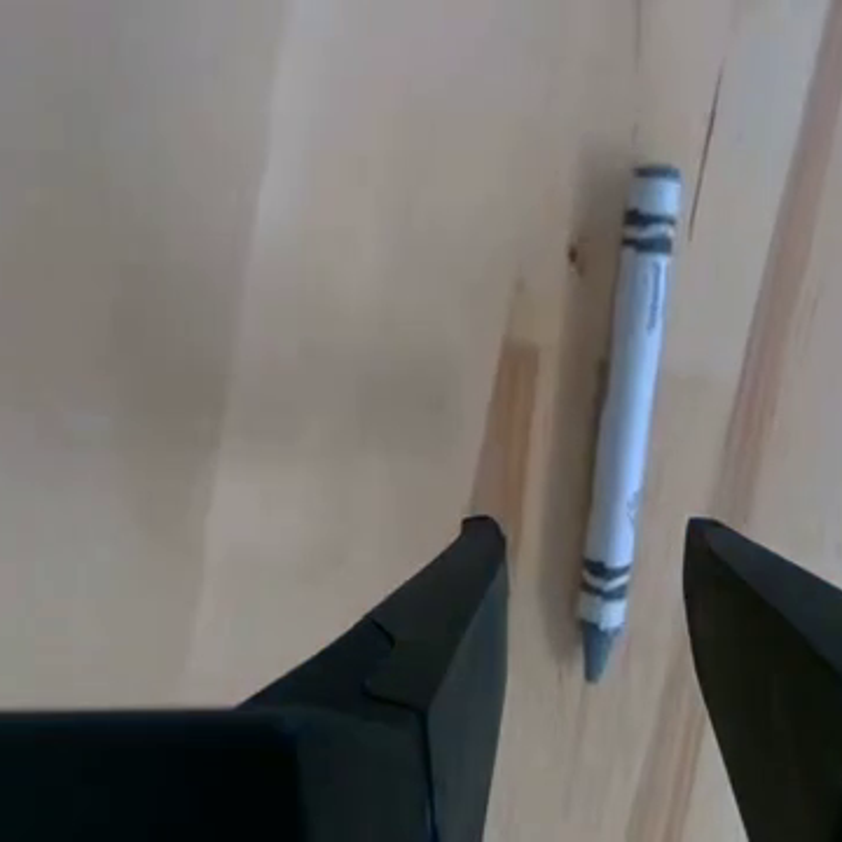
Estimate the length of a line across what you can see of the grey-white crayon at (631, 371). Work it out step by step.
Physical span ≈ 9.3 cm
Edges: (593, 682), (657, 166)
Apparent span = sqrt((657 - 593)^2 + (682 - 166)^2) = 520 px
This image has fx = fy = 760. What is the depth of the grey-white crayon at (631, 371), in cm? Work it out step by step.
Depth = focal length * physical span / apparent span = 760 * 9.3 / 520 = 13.6 cm
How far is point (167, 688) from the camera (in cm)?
13.5
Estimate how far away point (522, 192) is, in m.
0.13
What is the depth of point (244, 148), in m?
0.12
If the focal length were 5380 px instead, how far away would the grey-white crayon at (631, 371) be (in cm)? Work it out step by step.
Depth = focal length * physical span / apparent span = 5380 * 9.3 / 520 = 96.2 cm
